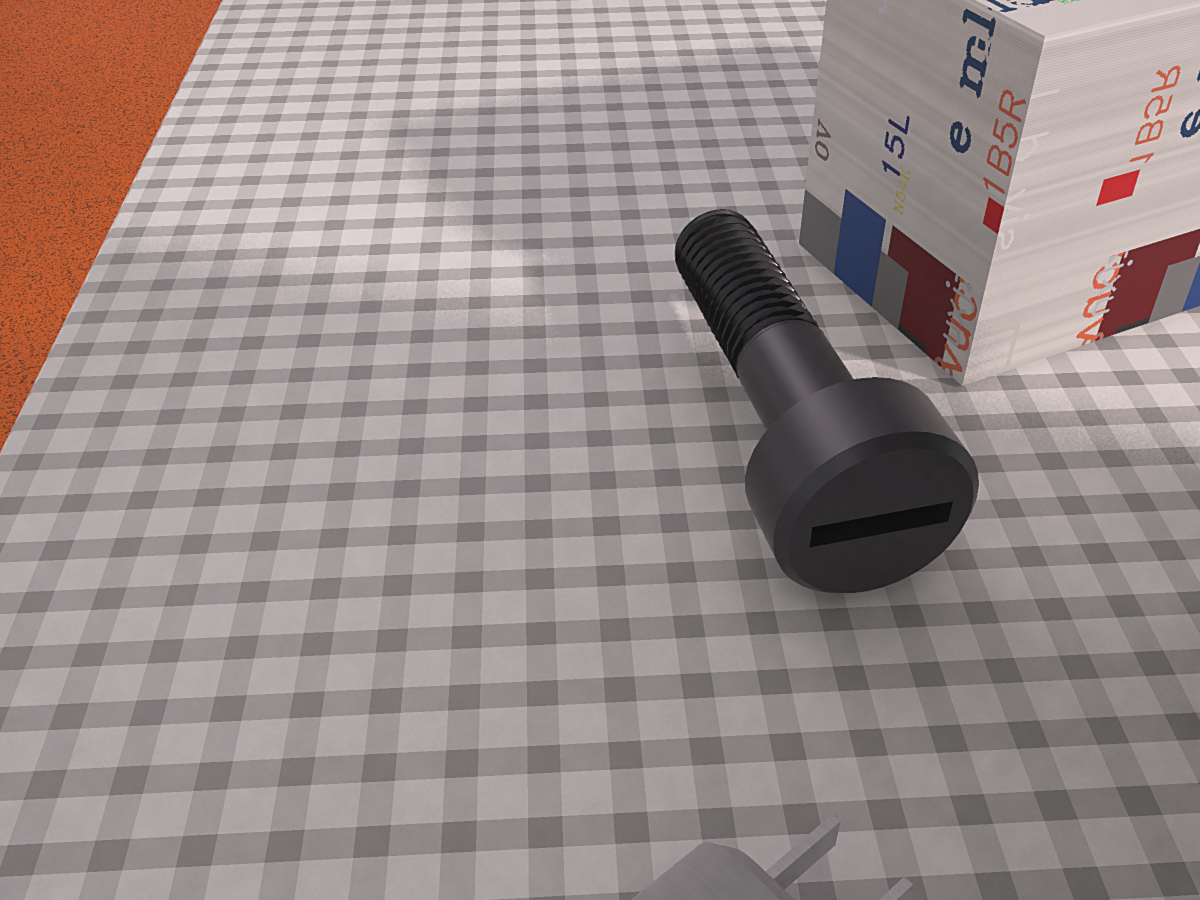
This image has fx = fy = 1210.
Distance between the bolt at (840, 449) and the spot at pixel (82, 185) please About 2.012 m
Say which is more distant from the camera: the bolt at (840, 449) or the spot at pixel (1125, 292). The spot at pixel (1125, 292)
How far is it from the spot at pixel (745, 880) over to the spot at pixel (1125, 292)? About 0.180 m
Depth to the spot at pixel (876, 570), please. About 0.216 m
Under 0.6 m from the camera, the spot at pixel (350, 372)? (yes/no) Yes
